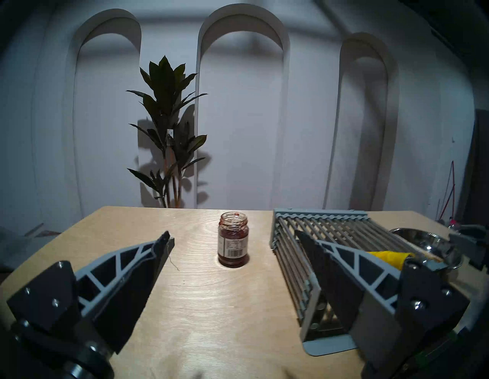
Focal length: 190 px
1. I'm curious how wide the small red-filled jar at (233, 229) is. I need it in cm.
Probably around 5.4cm.
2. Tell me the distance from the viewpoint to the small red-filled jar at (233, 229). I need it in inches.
Approximately 13.0in.
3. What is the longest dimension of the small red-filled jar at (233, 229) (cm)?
10.5cm or so.
